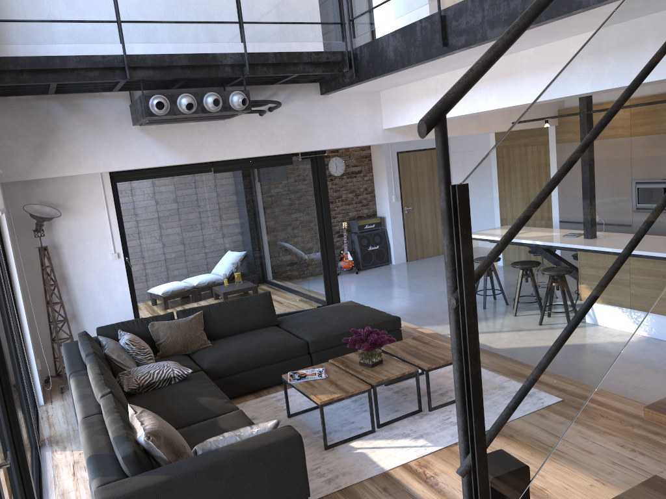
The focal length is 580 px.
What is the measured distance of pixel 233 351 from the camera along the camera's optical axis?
16.5 ft

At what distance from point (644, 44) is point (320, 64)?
4854 millimetres

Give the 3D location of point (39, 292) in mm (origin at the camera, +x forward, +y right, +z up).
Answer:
(5825, -2960, -341)

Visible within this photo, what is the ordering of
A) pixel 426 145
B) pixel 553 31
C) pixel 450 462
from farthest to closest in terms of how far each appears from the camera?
pixel 426 145, pixel 553 31, pixel 450 462

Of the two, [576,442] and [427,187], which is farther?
[427,187]

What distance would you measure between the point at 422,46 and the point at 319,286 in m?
3.55

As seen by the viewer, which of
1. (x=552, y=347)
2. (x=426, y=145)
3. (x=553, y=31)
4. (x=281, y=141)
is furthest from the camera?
(x=426, y=145)

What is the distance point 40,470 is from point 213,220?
12.1ft

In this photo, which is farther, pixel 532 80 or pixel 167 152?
pixel 167 152

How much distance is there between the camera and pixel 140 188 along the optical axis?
22.7 feet

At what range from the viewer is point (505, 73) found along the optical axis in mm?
5180

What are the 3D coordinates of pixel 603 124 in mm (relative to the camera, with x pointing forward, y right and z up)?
(1258, 591, 292)

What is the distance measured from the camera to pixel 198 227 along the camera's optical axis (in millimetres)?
7126

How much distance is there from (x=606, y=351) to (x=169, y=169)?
568 cm

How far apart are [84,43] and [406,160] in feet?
23.4

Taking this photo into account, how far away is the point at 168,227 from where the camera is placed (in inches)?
278

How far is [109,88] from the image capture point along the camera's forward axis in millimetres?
5525

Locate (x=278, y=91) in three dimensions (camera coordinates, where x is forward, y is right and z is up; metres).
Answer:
(6.37, -0.61, 1.85)

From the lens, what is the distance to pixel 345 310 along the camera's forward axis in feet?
19.6

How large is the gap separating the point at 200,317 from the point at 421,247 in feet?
22.0

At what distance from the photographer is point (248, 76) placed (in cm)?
554

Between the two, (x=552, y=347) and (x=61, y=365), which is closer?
(x=552, y=347)

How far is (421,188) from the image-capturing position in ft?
36.8
